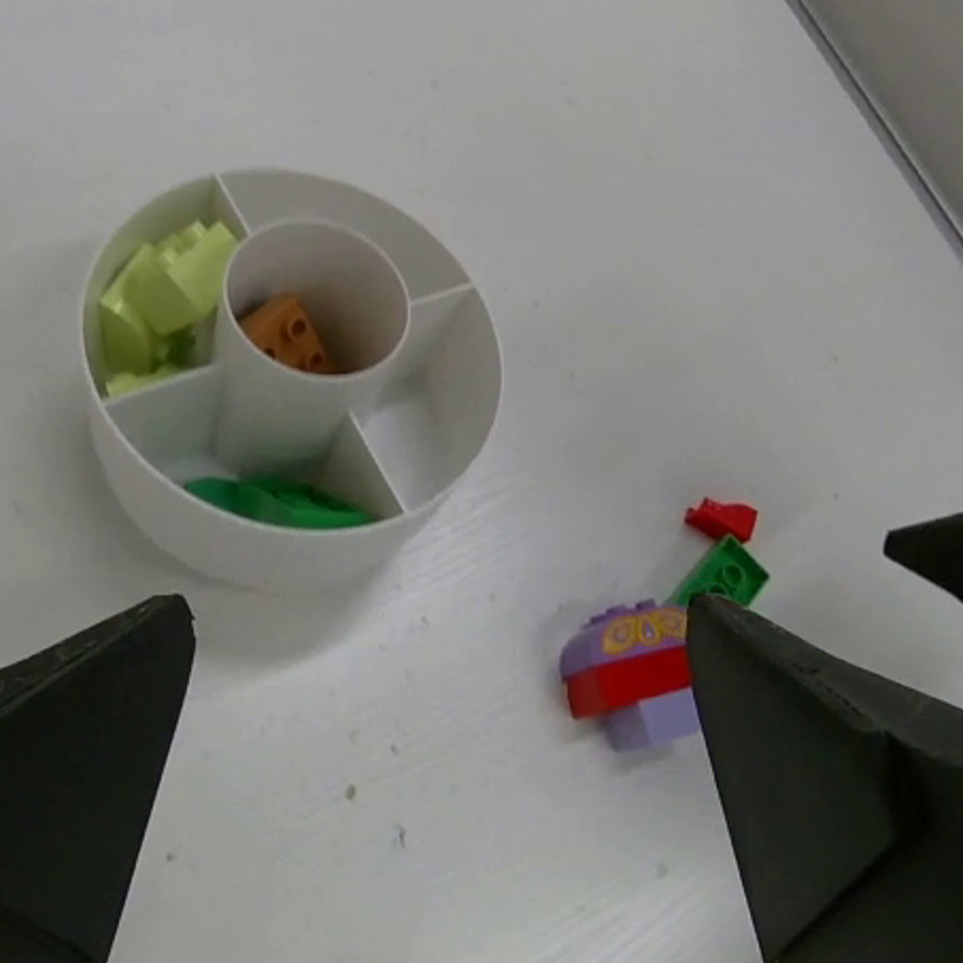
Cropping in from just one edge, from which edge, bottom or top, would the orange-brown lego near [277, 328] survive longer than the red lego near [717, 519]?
bottom

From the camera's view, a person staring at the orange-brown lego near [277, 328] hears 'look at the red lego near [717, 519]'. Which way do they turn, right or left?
right

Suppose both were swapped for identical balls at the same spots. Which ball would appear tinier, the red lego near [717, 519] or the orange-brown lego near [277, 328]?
the red lego

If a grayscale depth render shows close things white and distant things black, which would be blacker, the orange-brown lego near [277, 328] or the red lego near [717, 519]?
the red lego

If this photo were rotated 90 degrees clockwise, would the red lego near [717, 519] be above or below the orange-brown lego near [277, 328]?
below

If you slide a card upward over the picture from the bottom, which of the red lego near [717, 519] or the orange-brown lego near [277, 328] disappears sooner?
the red lego

